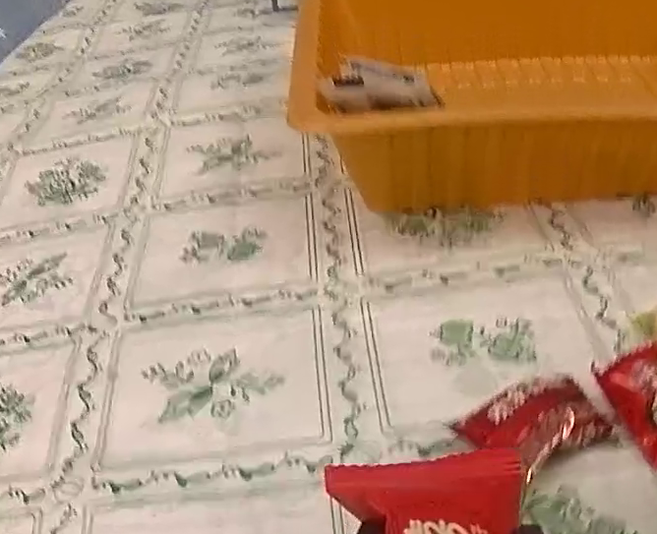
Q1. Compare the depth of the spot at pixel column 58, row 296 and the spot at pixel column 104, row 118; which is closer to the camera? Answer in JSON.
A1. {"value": "spot at pixel column 58, row 296"}

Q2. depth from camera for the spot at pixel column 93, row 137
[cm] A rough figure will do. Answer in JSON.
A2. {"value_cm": 44}

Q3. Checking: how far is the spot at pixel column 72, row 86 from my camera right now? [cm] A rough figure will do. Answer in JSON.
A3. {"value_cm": 52}

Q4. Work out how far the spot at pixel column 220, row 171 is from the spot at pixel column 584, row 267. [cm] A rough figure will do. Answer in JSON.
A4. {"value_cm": 20}

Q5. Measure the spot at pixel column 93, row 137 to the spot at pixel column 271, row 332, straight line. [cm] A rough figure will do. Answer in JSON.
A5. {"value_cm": 23}

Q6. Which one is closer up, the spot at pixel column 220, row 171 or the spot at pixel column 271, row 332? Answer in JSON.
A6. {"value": "spot at pixel column 271, row 332"}

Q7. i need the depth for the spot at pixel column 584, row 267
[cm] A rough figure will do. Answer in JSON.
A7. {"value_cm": 29}

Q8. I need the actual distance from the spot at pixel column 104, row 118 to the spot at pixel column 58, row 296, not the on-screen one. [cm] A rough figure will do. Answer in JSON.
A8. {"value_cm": 18}

